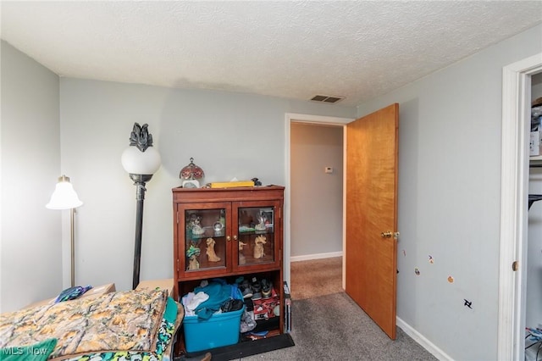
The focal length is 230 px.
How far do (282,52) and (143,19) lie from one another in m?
0.80

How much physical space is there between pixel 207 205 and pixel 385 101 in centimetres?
199

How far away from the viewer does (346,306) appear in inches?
97.8

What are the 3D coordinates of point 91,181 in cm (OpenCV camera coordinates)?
(-153, 1, 195)

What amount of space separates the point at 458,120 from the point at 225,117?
191 cm

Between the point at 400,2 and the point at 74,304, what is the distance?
2355 mm

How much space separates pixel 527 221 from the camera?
137 cm

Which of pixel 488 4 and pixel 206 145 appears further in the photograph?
pixel 206 145

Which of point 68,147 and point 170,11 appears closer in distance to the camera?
point 170,11

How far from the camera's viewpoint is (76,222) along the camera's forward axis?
1929 mm

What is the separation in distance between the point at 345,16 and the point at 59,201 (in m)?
2.03

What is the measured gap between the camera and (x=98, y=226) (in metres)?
1.98

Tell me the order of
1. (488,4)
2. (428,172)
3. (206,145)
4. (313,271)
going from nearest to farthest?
1. (488,4)
2. (428,172)
3. (206,145)
4. (313,271)

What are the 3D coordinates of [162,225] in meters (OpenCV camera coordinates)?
(-1.01, 0.42, 2.11)

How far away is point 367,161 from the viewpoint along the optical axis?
228 cm

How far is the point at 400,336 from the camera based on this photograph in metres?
2.01

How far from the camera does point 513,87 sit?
4.37ft

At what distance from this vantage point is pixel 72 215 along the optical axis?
171 cm

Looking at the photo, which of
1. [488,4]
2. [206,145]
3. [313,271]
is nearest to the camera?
[488,4]

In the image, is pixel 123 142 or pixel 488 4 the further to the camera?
pixel 123 142

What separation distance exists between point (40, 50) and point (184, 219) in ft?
4.74

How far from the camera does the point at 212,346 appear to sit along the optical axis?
1.85 metres

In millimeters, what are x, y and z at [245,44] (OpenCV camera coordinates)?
(-159, -839, 1408)
